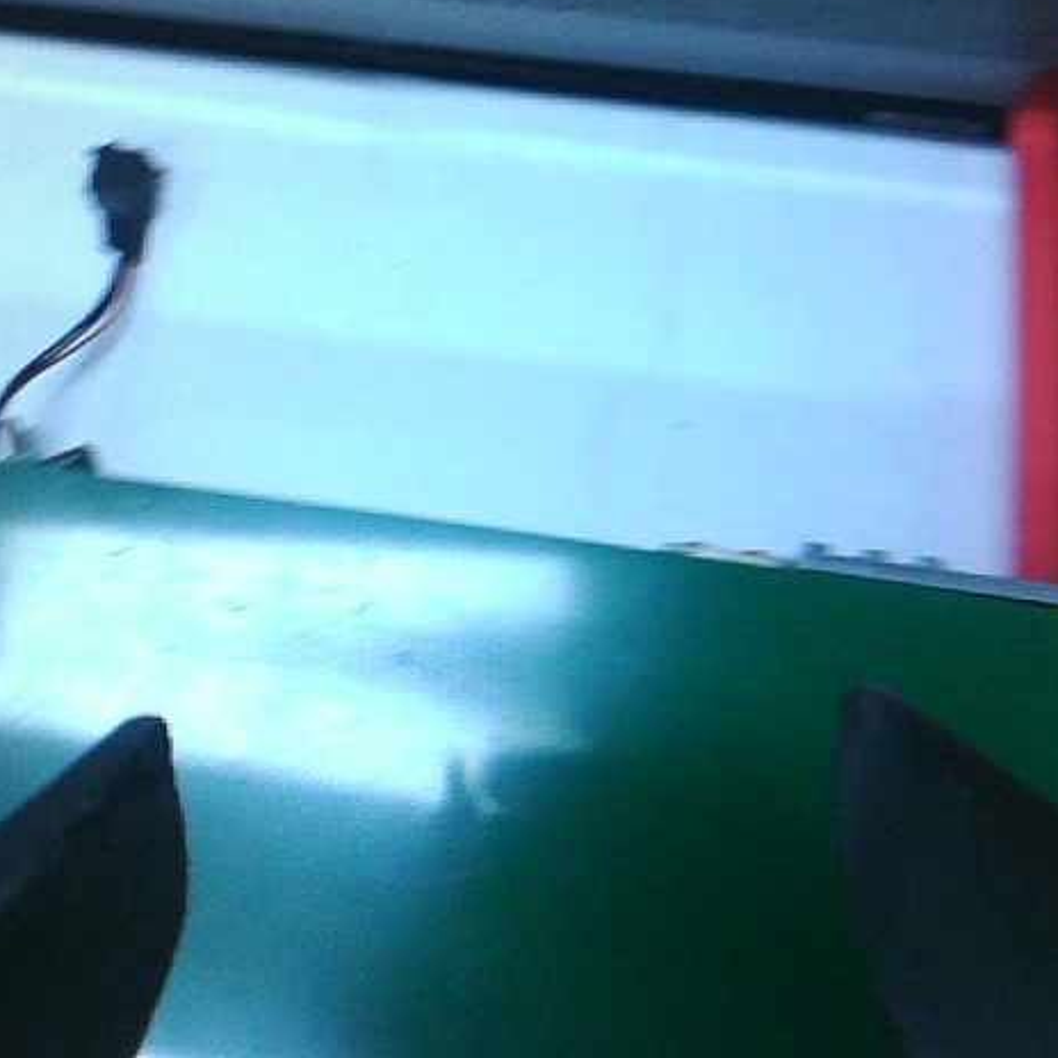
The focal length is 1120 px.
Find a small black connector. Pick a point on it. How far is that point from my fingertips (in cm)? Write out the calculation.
Where the fingertips would meet: at (523, 792), depth ≈ 11.7 cm
Small black connector: at (124, 178), depth ≈ 38.3 cm
Forward = object depth - fingertip depth = 38.3 - 11.7 = 26.6 cm
Right of the fingertips ≈ -12.9 cm
Down from the fingertips ≈ -13.6 cm
Distance = sqrt(forward^2 + right^2 + down^2) = sqrt(26.6^2 + (-12.9)^2 + (-13.6)^2) = 32.5 cm
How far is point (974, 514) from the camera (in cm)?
35.1
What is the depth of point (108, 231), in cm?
38.5
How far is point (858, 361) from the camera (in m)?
0.367
